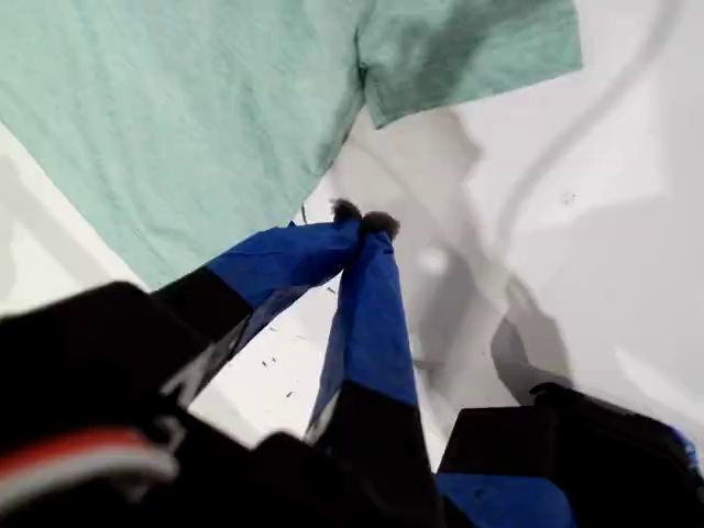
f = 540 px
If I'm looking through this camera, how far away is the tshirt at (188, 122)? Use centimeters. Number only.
31.0
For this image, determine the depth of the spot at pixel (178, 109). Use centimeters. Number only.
30.9
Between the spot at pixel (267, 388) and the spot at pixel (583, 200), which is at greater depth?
spot at pixel (267, 388)
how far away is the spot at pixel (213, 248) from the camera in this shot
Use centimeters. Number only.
33.4
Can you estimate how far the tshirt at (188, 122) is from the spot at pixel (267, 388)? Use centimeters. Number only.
17.4
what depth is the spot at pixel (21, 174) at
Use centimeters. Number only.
38.1
